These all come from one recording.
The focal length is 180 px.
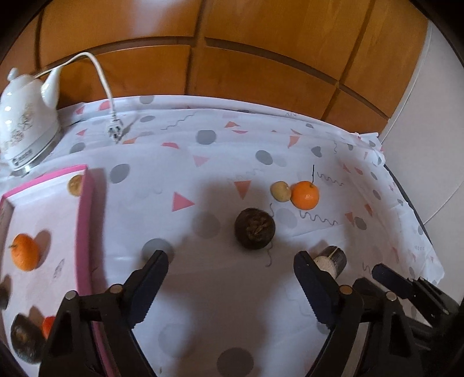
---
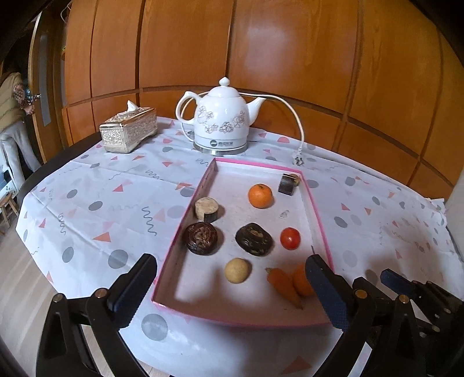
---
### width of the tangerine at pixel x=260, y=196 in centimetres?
Looks like 4.0cm.

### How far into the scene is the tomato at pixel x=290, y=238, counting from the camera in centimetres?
The camera is 22.0cm from the tomato at pixel x=290, y=238.

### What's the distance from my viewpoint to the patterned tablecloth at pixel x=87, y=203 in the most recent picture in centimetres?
It's about 26.9cm away.

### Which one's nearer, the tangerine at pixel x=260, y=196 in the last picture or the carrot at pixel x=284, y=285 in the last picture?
The closer one is the carrot.

